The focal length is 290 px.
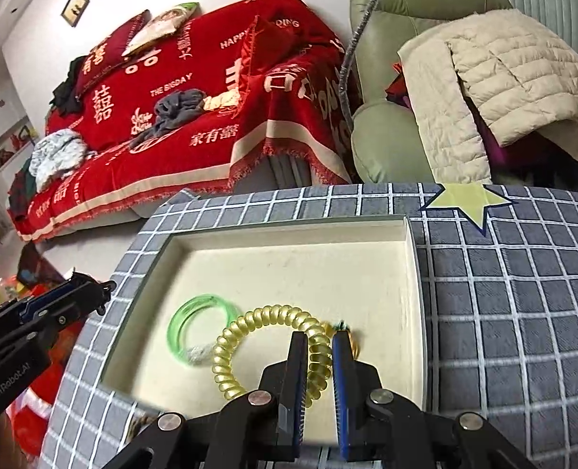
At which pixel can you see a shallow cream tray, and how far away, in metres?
(413,285), 0.231 metres

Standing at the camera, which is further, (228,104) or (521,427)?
(228,104)

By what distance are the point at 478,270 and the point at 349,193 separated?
0.188 metres

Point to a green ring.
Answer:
[197,318]

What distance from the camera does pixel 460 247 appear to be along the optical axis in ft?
0.876

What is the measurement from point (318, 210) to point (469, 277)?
0.197 m

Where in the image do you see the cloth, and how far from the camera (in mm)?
[539, 322], 181 mm

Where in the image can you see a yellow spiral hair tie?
(249,347)

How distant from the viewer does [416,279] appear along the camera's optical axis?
0.222m

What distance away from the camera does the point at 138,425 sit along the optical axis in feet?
0.688

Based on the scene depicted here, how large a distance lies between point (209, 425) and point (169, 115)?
1412 mm

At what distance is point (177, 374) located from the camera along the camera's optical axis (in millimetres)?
245

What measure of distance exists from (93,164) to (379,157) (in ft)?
5.147

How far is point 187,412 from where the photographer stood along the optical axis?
0.214 m

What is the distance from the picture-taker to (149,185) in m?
1.138

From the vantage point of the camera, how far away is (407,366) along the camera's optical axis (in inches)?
7.79

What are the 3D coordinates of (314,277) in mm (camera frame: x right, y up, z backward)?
(25, -43, -288)

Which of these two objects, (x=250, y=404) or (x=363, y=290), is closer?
(x=250, y=404)

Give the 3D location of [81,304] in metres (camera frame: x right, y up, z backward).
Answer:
(-0.134, -0.040, -0.149)

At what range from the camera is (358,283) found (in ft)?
0.882

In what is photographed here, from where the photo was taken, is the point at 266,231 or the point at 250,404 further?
the point at 266,231
